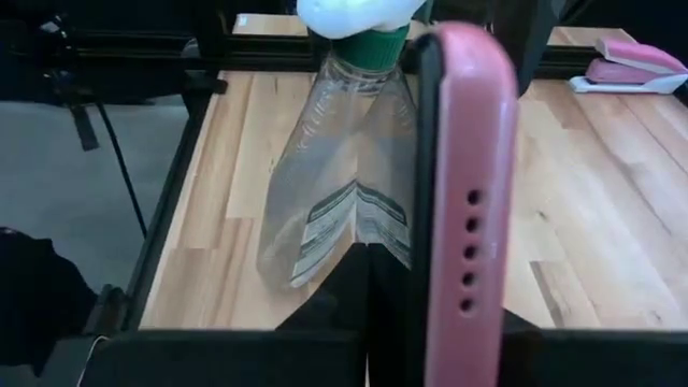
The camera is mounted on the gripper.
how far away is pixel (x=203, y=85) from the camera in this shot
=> 48.8 centimeters
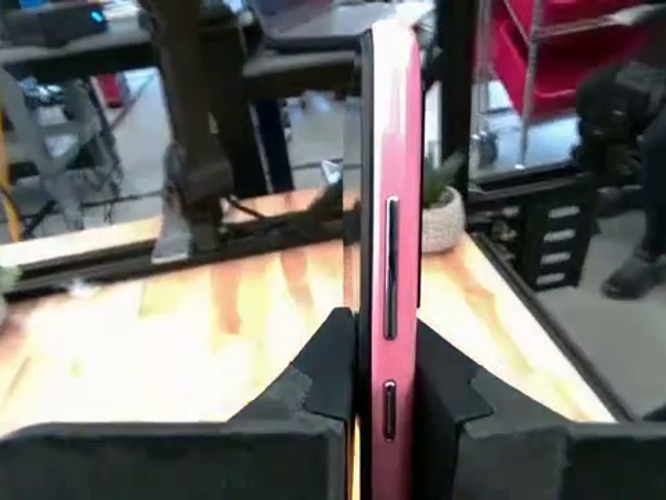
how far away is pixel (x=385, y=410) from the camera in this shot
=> 7.6 centimeters
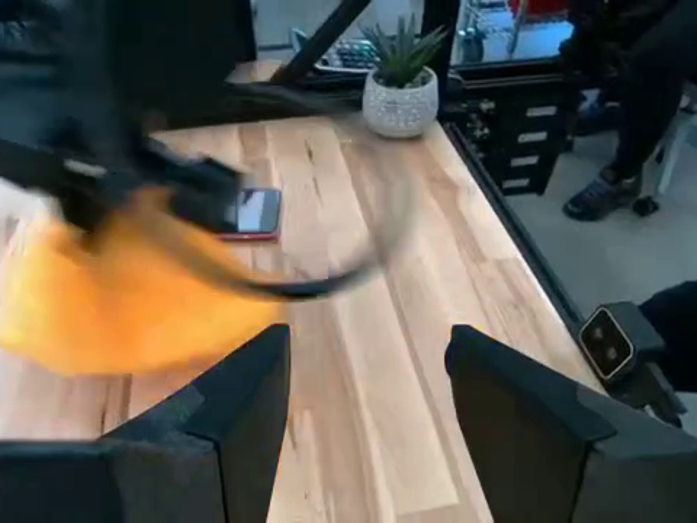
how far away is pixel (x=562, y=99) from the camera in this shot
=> 72.4 centimeters
